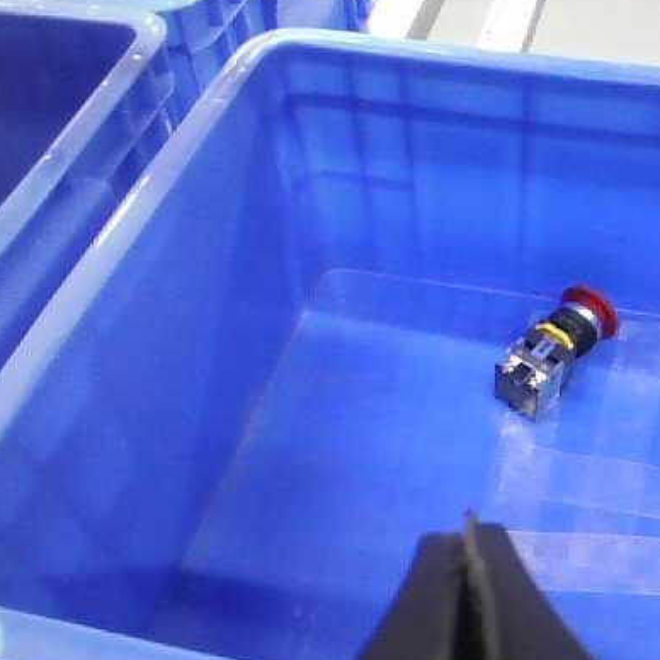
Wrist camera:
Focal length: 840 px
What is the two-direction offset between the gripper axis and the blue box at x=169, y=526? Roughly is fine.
Left by 14 cm, then down by 14 cm
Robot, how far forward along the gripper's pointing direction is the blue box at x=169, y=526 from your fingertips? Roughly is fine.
25 cm
